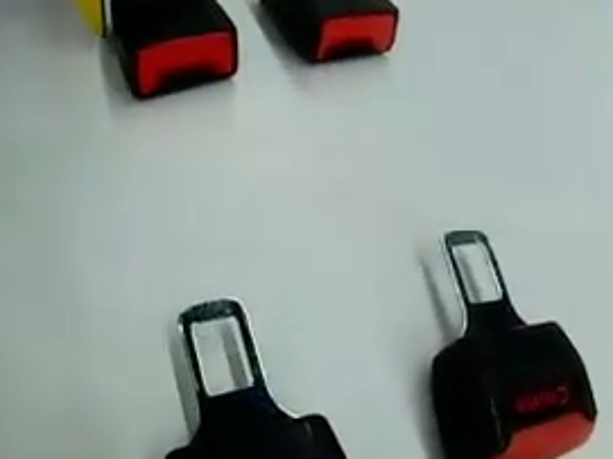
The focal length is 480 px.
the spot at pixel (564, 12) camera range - 15 inches
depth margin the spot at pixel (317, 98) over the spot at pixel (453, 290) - 2 inches
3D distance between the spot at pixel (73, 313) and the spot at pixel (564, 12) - 19 inches
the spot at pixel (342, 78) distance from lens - 9 inches
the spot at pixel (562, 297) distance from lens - 8 inches
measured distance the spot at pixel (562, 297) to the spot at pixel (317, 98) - 6 inches
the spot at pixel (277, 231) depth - 7 inches
